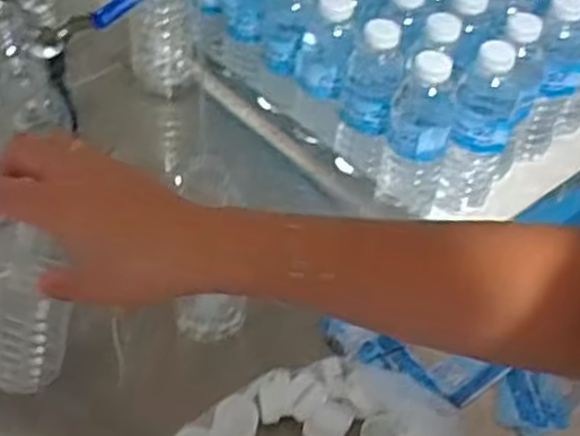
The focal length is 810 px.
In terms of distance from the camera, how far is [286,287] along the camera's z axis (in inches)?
16.74

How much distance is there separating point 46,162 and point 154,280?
9.3 centimetres

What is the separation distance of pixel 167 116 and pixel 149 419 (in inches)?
11.97

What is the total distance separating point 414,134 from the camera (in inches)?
28.05

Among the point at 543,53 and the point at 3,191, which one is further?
the point at 543,53

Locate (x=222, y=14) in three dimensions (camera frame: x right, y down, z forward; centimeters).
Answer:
(-7.0, -20.8, 86.4)

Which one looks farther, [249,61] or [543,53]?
[249,61]

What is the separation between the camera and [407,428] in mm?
561

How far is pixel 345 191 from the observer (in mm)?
765

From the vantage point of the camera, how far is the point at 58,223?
16.56 inches

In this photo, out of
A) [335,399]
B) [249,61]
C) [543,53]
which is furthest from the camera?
[249,61]

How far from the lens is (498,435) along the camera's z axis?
58.3 cm

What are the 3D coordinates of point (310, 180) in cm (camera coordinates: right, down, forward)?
(2.0, -3.4, 76.6)

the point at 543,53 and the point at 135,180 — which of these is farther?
the point at 543,53

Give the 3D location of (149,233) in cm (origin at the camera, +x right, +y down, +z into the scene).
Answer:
(-7.2, 0.8, 41.3)

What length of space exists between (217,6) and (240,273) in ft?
1.663

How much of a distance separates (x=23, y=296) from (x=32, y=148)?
0.317 feet

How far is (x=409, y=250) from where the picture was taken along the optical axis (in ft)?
1.396

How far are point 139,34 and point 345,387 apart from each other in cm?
41.7

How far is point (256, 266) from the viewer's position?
0.417 m

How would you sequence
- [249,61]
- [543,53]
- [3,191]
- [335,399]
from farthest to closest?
[249,61], [543,53], [335,399], [3,191]

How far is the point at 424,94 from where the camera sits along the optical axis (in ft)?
2.333

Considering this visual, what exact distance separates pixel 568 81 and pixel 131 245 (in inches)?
21.46
